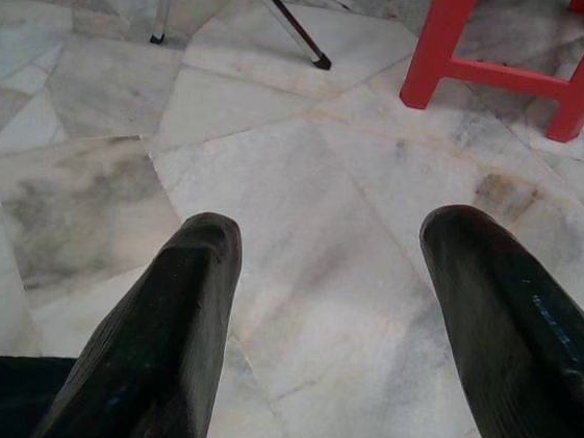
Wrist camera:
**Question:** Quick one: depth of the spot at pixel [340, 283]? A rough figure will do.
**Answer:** 29 inches

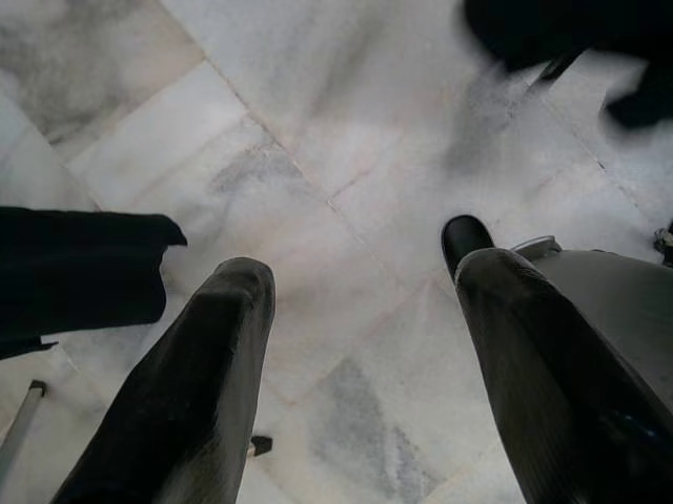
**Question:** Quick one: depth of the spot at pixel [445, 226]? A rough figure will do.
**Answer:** 25 inches

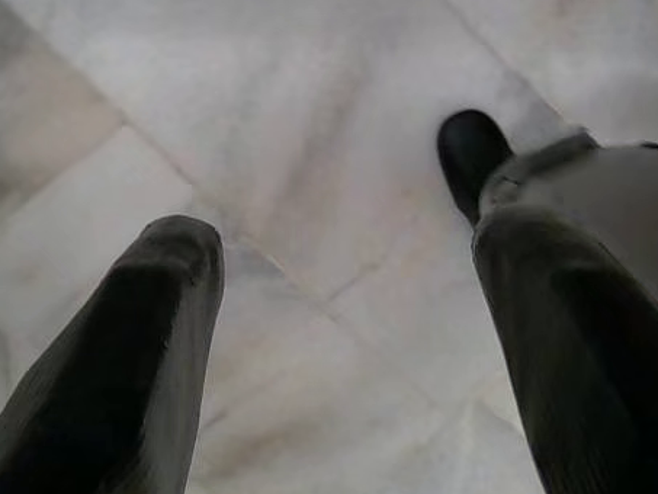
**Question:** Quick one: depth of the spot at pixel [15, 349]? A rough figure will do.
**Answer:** 28 inches

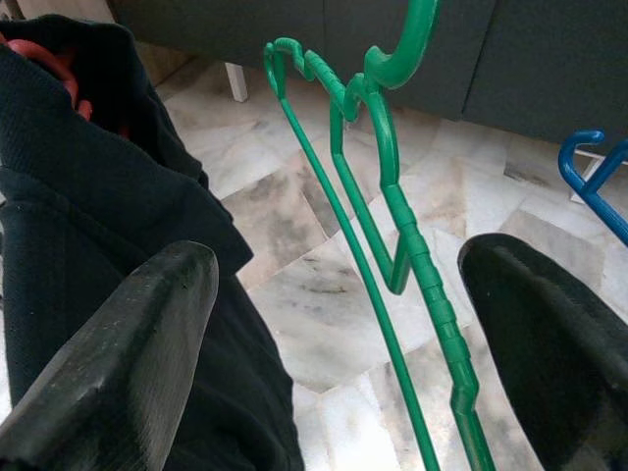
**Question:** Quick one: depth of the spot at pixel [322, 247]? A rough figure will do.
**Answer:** 40 inches

